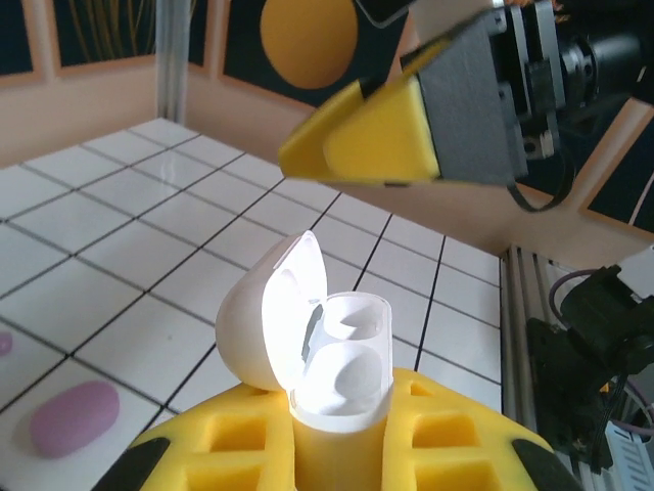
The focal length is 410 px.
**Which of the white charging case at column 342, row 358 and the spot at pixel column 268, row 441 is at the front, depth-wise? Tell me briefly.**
The spot at pixel column 268, row 441 is in front.

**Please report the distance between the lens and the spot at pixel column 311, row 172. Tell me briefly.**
20.6 centimetres.

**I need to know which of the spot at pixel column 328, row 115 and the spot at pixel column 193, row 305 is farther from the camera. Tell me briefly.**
The spot at pixel column 193, row 305 is more distant.

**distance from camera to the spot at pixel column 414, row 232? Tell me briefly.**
68.9 centimetres from the camera.

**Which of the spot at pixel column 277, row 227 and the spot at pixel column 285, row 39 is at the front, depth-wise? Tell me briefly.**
Pretty sure it's the spot at pixel column 277, row 227.

